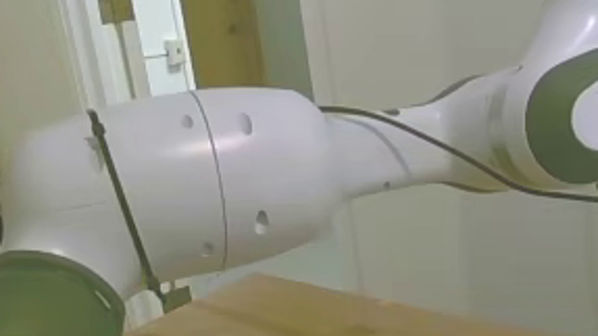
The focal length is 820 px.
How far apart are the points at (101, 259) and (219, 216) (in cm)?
7.0
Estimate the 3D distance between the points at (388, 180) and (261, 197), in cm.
18.0
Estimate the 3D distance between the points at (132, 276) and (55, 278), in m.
0.05
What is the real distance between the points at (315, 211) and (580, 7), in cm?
24.6
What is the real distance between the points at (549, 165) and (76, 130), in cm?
30.0
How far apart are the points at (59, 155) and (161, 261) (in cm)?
7.8
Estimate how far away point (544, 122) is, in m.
0.54
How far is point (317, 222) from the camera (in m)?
0.49
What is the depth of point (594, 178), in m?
0.56
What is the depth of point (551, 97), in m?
0.54
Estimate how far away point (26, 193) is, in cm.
42.3
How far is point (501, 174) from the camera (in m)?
0.60
